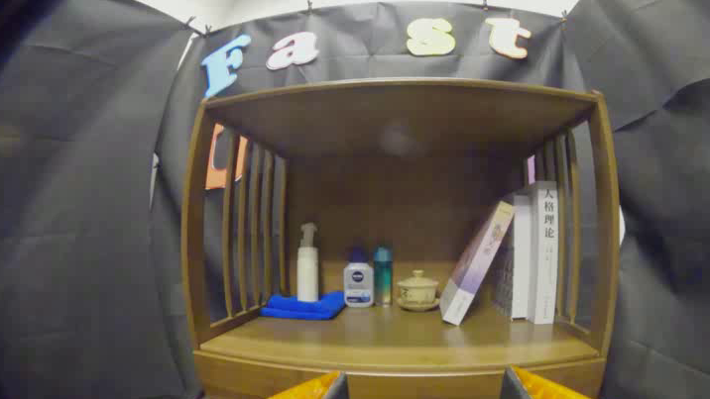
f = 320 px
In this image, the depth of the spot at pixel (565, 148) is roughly 44.4 cm.
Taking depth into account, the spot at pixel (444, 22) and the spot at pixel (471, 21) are 12.1 cm apart.
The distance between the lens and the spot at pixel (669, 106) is 50.5 cm.
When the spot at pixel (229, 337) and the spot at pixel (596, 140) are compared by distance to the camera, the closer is the spot at pixel (596, 140).
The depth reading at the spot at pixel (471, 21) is 115.0 cm.
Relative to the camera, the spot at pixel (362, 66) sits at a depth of 118.2 cm.
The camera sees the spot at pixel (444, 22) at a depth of 117.2 cm.
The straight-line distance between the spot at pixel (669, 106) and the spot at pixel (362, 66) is 108.3 cm.
